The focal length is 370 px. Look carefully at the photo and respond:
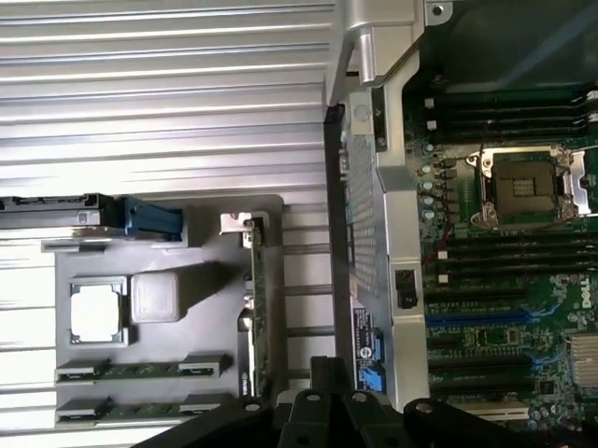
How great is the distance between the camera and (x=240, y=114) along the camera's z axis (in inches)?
14.37

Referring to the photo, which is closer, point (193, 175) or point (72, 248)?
point (72, 248)

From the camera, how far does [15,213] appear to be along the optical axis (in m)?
0.202

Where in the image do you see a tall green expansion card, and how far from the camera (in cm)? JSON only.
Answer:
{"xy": [254, 307], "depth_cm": 27.1}

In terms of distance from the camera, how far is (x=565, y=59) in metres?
0.289

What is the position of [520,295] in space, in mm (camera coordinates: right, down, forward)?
(202, 61, 331)

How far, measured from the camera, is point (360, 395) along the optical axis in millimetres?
110

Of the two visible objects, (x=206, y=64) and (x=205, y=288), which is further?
(x=206, y=64)

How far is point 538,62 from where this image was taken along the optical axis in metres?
0.293

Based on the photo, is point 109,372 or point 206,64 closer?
point 109,372

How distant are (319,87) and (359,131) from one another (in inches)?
7.20

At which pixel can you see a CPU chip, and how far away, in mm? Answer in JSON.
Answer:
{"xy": [98, 313], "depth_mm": 334}

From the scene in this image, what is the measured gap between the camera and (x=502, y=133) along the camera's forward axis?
13.37 inches

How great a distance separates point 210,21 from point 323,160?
0.183m

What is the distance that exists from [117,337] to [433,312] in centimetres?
29.1

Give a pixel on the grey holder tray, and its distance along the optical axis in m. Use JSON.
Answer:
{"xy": [196, 300], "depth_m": 0.255}

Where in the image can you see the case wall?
[369, 233]

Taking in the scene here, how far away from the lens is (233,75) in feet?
1.205

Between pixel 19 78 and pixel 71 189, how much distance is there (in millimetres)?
127

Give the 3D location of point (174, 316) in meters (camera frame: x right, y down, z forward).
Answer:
(-0.071, 0.050, 0.209)

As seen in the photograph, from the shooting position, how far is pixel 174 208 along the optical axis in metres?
0.309
